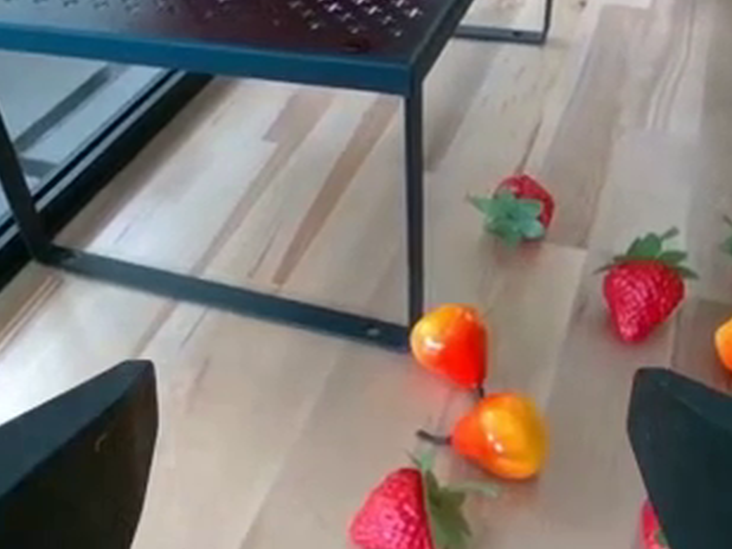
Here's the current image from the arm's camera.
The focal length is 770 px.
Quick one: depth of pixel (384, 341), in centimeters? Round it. 34 centimeters.
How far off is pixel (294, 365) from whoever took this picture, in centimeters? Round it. 34 centimeters.
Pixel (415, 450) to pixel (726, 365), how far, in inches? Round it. 5 inches.
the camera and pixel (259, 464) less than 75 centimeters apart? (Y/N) Y.
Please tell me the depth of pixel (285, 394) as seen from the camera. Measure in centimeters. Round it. 33 centimeters.
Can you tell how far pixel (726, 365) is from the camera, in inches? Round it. 13 inches.
